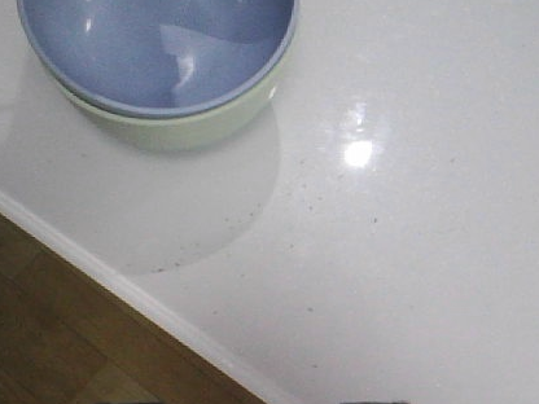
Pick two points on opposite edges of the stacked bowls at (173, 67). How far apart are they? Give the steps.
True span ~ 10.8 cm
Edge pixels: (47, 67), (277, 67)
Span in pixels = 277 - 47 = 230 px
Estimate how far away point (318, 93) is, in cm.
37.1
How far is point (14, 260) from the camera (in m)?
1.218
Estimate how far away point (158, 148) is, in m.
0.334
